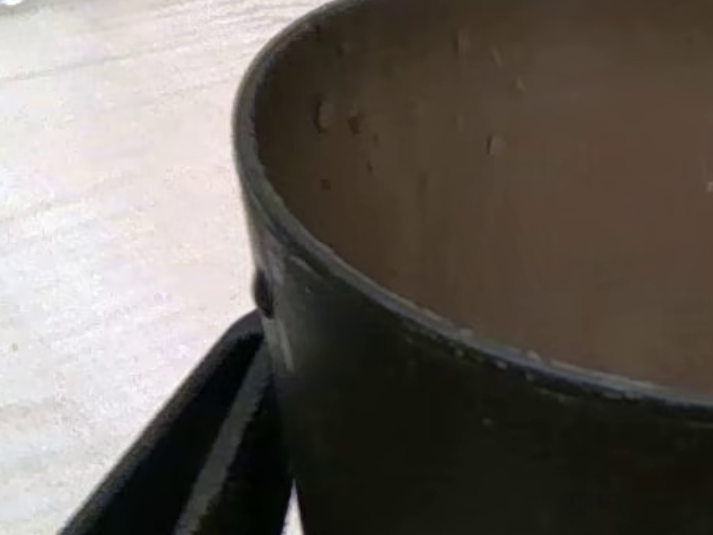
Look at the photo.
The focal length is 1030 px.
[request] the depth at point (669, 354)?
[reply] about 13.6 centimeters
[request] is the camera less than 2.7 centimeters away from point (624, 509)
Return a boolean.
[reply] false
[request] Range to point (493, 452)?
[reply] about 6.9 centimeters
[request] Order point (19, 370) and point (452, 282) by distance to the camera: which is closest?
[reply] point (452, 282)
